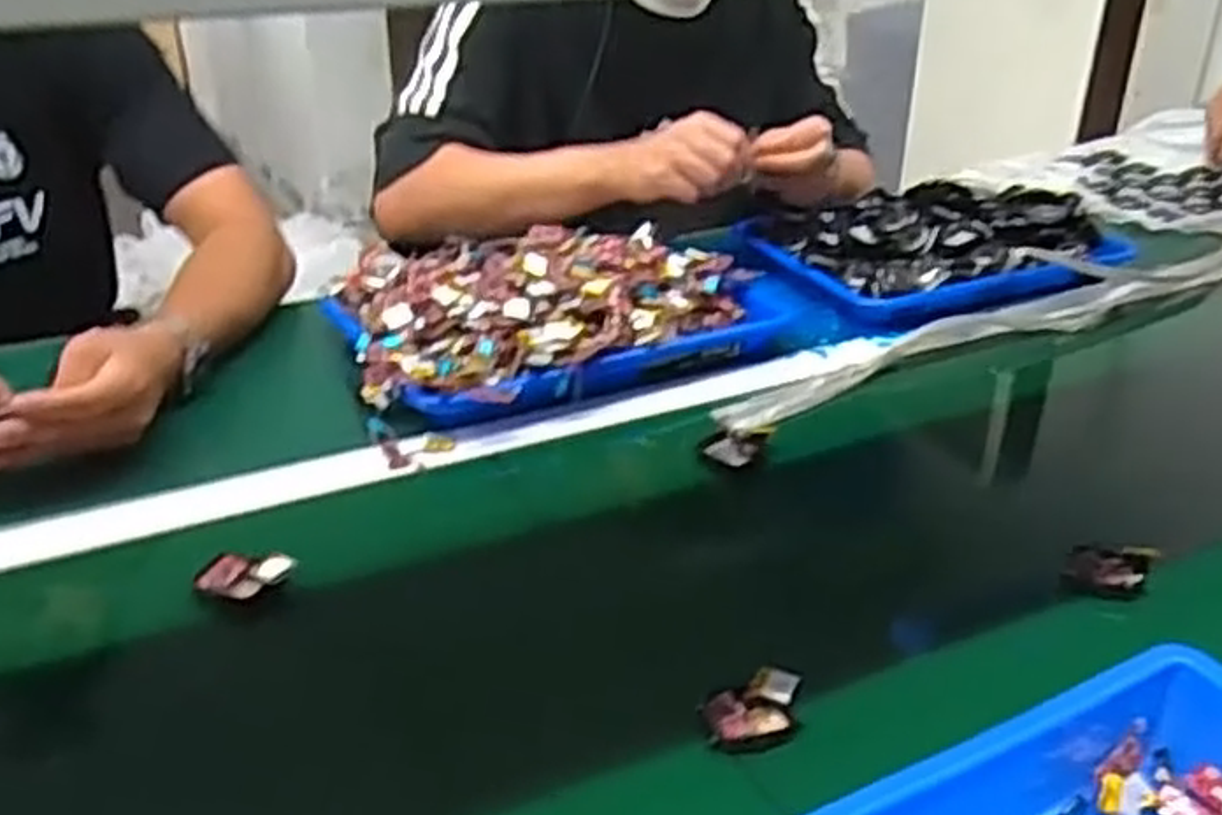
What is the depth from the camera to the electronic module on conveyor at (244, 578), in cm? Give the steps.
Edges: (194, 577), (289, 577)
Physical size parallel to the image plane ≈ 5.5 cm
Size in pixels = 289 - 194 = 95 px
Focal length ≈ 1140 px
Distance from the camera = focal length · physical size / size in pixels = 1140 · 5.5 / 95 = 66.0 cm
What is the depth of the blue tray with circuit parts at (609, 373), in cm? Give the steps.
Edges: (351, 358), (791, 288)
Physical size parallel to the image plane ≈ 36.0 cm
Size in pixels = √((791 - 351)² + (358 - 288)²) = 446 px
Distance from the camera = focal length · physical size / size in pixels = 1140 · 36.0 / 446 = 92.0 cm
